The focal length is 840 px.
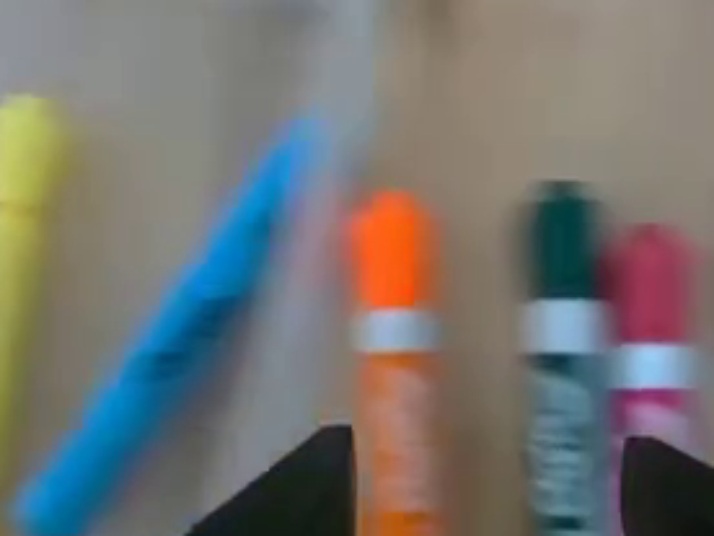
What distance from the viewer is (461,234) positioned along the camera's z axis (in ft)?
0.697

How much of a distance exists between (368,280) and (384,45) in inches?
2.62

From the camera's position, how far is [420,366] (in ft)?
0.631

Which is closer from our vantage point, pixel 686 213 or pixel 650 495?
pixel 650 495

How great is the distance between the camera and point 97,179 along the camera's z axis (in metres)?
0.232

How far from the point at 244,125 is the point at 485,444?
0.104 metres

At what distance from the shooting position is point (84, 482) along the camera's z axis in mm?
201

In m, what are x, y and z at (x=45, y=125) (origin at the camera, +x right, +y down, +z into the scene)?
(-0.080, -0.036, 0.225)

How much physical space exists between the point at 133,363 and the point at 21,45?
0.101 metres

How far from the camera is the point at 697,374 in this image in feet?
0.645

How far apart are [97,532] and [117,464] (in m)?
0.026

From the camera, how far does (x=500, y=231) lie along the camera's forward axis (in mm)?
211

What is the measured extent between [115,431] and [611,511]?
0.385 feet

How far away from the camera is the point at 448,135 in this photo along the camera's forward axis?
0.713 feet

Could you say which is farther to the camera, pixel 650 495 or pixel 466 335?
pixel 466 335

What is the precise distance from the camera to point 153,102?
0.233 meters

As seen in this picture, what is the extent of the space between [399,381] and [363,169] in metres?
0.059

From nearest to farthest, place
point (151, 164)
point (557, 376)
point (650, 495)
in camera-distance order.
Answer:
point (650, 495)
point (557, 376)
point (151, 164)

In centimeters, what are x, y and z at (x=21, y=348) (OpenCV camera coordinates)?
(-8.5, 2.1, 21.8)

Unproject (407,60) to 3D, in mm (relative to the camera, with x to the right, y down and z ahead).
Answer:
(14, -54, 223)

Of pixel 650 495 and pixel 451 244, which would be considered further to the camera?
pixel 451 244

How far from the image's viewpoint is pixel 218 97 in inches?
9.07

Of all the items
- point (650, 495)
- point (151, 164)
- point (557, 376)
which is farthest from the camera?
point (151, 164)
